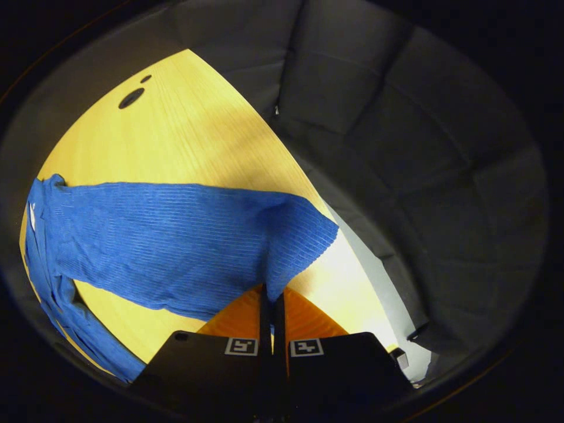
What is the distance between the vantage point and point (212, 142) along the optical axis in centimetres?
17.2

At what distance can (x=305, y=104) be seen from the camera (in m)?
0.57

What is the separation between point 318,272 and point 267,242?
55 mm

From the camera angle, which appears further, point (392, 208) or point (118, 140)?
point (392, 208)

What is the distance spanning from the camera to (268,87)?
1.747 ft

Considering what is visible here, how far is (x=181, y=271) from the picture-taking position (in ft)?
0.47

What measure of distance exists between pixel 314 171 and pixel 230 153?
67.8 cm

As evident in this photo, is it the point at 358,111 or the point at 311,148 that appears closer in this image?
the point at 358,111

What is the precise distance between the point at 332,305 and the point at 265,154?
174 mm

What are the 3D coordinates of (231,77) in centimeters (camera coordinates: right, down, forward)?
(-13.9, -46.6, 41.7)

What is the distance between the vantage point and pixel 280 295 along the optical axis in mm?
121

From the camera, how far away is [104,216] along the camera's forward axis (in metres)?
0.15

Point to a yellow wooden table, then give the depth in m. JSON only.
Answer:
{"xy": [191, 135], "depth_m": 0.173}

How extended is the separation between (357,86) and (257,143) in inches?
17.84

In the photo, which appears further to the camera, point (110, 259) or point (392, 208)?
point (392, 208)

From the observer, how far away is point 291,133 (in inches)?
30.48

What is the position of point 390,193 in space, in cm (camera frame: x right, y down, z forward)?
(39.0, -7.4, 59.3)

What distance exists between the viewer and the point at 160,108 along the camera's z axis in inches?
7.12
